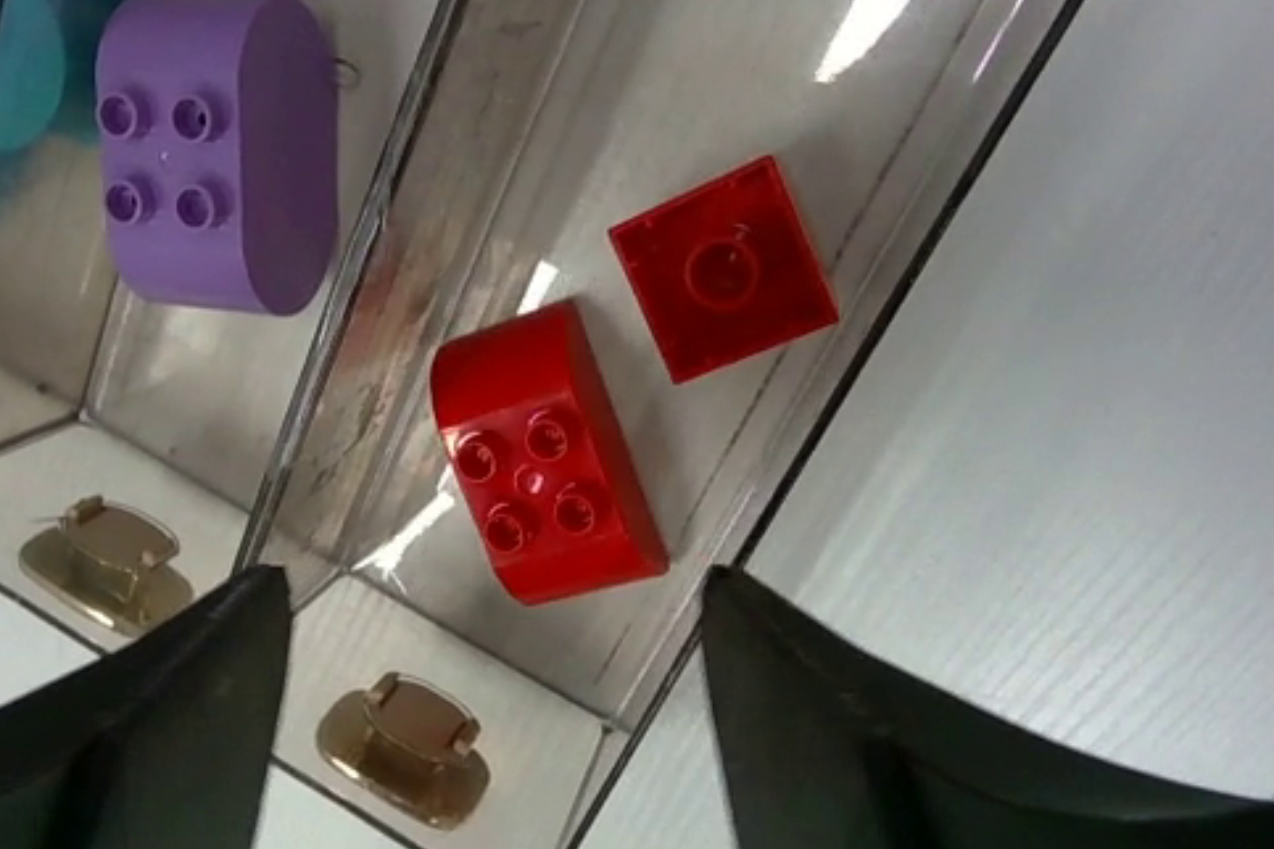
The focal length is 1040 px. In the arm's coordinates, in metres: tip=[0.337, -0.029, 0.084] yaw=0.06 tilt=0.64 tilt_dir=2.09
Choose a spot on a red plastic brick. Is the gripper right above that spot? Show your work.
Red plastic brick: pixel (534, 439)
Spot straight below the gripper: (594, 465)
Error right in the image ≈ -0.012 m
Error up in the image ≈ 0.005 m
Image right, in the arm's axes = (cos(yaw), sin(yaw)) = (cos(0.06), sin(0.06)) = (0.998, 0.060)
Image up, in the arm's axes = (-sin(yaw), cos(yaw)) = (-0.060, 0.998)
Move = error right × image right + error up × image up = -0.012 × (0.998, 0.060) + 0.005 × (-0.060, 0.998) = (-0.012, 0.004) m
New position = tip + move = (0.337, -0.029) + (-0.012, 0.004) = (0.325, -0.025) m
Distance to move = √((-0.012)² + 0.004²) = 0.013 m
Lined up (within 0.02 m)? 0.013 < 0.02, so yes
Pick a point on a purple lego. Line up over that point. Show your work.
Purple lego: pixel (217, 83)
Spot straight below the gripper: (594, 465)
Error right in the image ≈ -0.067 m
Error up in the image ≈ 0.073 m
Image right, in the arm's axes = (cos(yaw), sin(yaw)) = (cos(0.06), sin(0.06)) = (0.998, 0.060)
Image up, in the arm's axes = (-sin(yaw), cos(yaw)) = (-0.060, 0.998)
Move = error right × image right + error up × image up = -0.067 × (0.998, 0.060) + 0.073 × (-0.060, 0.998) = (-0.071, 0.069) m
New position = tip + move = (0.337, -0.029) + (-0.071, 0.069) = (0.266, 0.040) m
Distance to move = √((-0.071)² + 0.069²) = 0.099 m
Lined up already (within 0.02 m)? 0.099 ≥ 0.02, so no
